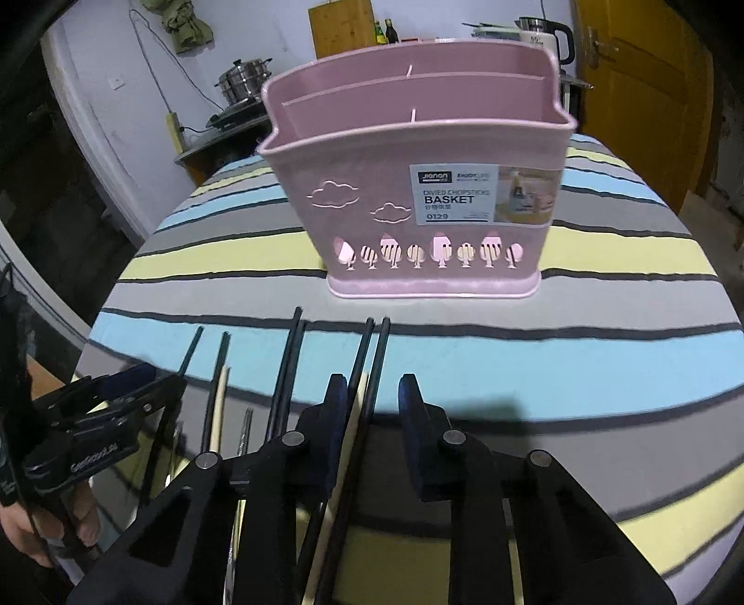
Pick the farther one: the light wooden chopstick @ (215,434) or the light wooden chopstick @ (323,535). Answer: the light wooden chopstick @ (215,434)
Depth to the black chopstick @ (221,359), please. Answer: 6.9 in
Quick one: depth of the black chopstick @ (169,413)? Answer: 6.3 in
